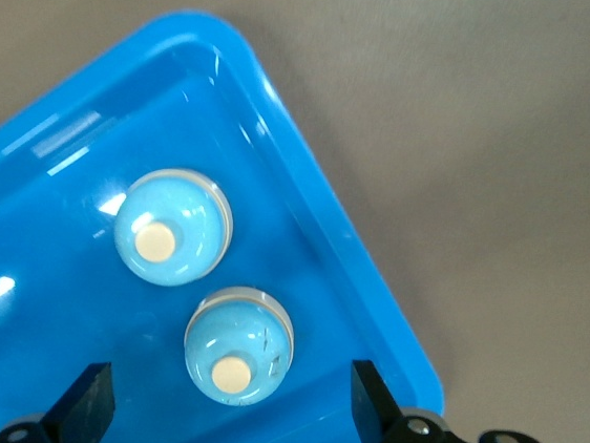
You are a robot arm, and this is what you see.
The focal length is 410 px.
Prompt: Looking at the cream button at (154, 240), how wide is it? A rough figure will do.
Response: 2 cm.

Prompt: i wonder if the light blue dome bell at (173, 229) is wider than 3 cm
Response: Yes.

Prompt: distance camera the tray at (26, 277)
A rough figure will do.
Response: 25 cm.

